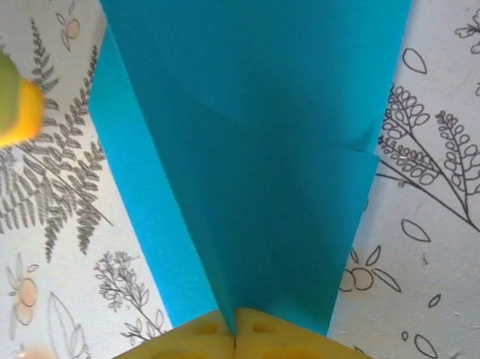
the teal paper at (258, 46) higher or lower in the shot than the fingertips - higher
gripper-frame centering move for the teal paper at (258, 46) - right: 0.7 cm / up: 6.1 cm
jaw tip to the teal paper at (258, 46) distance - 7.0 cm
